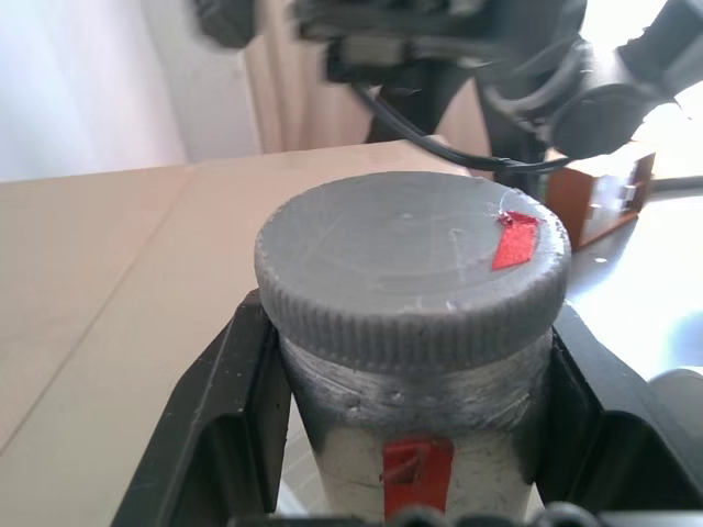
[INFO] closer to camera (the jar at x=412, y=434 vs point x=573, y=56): The jar at x=412, y=434.
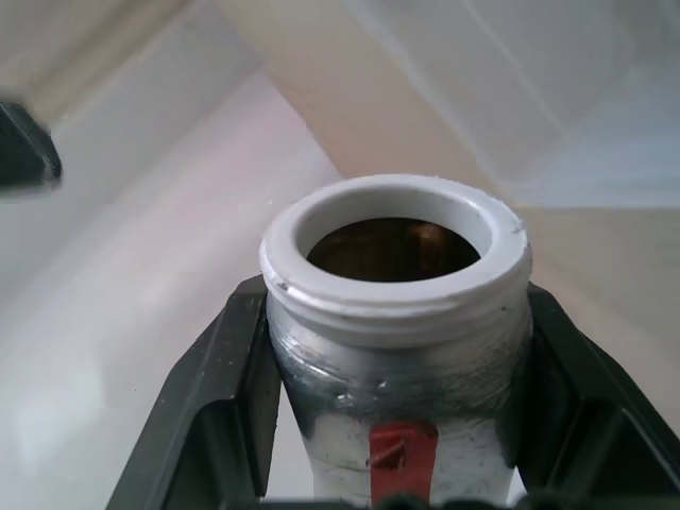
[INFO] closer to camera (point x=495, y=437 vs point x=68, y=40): Point x=495, y=437.
